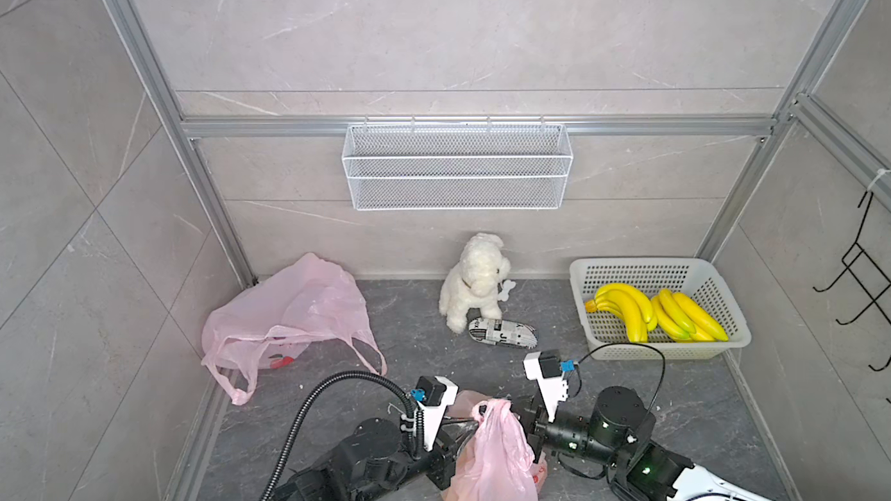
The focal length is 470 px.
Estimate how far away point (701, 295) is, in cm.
113.1
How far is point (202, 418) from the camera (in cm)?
103.3
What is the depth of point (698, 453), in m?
0.927
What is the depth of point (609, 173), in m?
1.044
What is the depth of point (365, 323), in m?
1.077
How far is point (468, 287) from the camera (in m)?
1.039
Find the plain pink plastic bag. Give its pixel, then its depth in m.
(268, 320), 1.025 m
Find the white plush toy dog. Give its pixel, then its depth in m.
(474, 282), 0.994 m
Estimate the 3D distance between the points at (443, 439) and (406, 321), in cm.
55.5
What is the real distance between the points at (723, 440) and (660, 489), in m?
0.482
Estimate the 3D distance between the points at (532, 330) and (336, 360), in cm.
45.8
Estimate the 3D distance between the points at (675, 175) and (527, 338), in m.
0.494
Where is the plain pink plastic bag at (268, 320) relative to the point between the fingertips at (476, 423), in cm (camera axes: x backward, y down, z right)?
-32.9, -15.2, -43.6
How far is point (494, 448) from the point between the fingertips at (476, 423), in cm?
5.0
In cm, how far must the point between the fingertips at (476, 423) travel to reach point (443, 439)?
9.2
